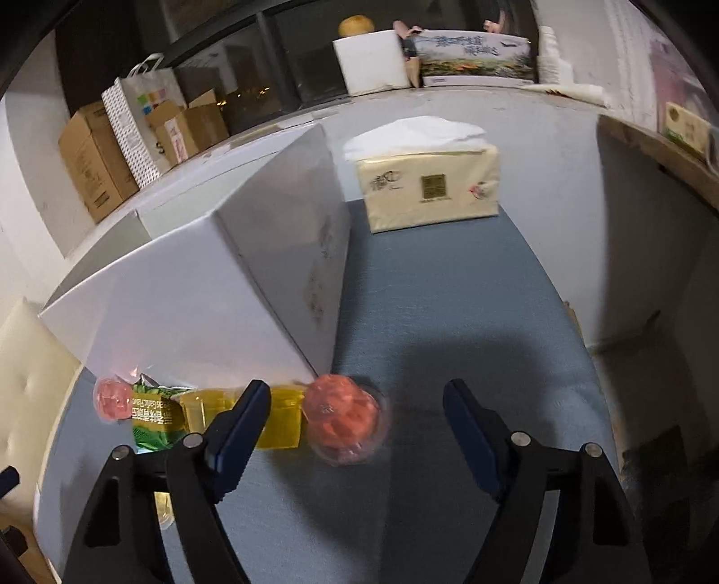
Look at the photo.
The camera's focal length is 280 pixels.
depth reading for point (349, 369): 16.8 cm.
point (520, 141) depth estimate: 30.2 cm.
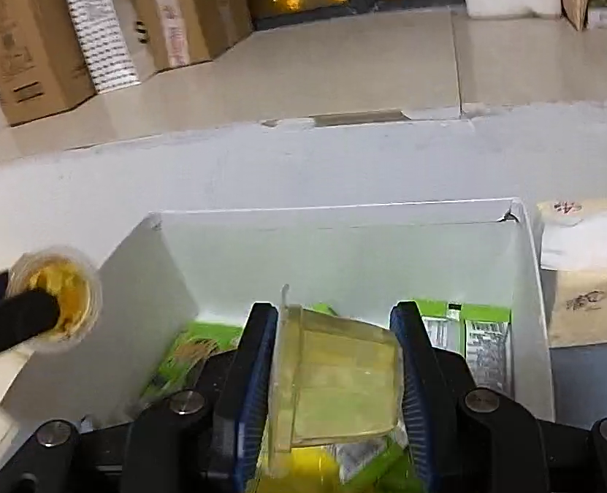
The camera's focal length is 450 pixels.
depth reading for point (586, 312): 26.5 cm.
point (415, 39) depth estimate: 59.0 cm.
